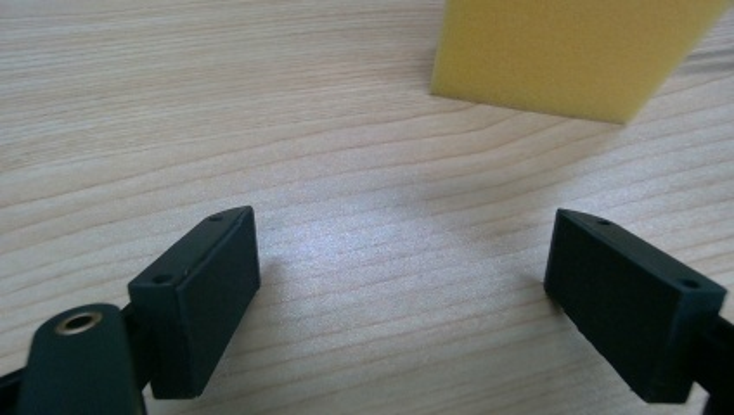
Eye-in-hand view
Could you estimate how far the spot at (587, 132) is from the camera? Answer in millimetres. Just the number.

129

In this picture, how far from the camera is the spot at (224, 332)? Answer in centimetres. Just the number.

7.4

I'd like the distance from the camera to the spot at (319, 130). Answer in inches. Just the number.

5.1

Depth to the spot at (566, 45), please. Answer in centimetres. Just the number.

10.9

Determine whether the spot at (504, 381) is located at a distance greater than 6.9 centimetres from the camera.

Yes

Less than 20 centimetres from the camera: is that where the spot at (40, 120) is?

Yes

